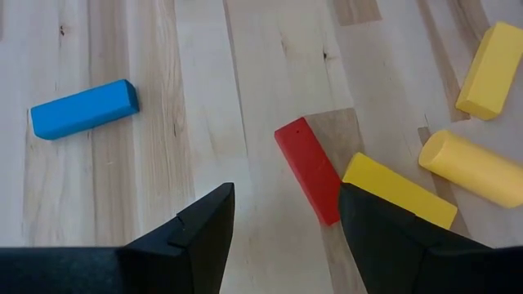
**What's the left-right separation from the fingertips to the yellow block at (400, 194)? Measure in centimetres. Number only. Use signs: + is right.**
8.2

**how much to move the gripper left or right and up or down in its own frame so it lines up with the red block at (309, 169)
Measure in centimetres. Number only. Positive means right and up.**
2.1, -2.1

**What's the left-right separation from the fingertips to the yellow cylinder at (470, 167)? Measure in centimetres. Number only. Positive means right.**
12.3

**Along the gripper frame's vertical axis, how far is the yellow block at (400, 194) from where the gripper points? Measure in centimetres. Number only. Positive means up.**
-3.4

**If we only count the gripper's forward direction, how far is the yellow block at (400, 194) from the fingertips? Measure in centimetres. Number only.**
6.1

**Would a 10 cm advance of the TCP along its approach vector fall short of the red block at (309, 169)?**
nope

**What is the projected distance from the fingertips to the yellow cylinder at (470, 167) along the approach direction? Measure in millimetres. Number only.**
59

